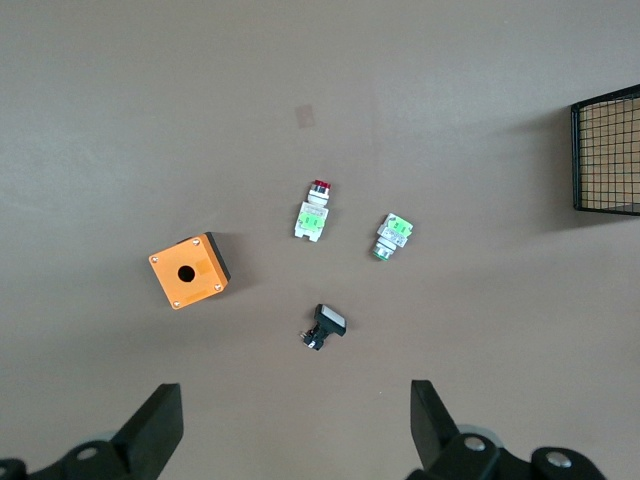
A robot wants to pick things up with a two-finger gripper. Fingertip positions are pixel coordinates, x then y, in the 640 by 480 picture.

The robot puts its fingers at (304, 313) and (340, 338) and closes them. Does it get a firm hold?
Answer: Yes

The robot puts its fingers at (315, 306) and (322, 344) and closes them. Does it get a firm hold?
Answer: No

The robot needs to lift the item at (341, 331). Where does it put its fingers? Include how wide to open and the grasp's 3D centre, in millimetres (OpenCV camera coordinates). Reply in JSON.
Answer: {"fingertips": [[303, 312], [333, 338]], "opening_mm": 60, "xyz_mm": [-6, 120, 573]}

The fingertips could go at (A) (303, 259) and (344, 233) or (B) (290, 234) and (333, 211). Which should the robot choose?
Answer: B

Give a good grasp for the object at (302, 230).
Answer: [[294, 204], [332, 215]]

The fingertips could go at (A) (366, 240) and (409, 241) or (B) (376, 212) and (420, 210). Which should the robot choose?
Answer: A

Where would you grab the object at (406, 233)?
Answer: [[367, 218], [411, 248]]

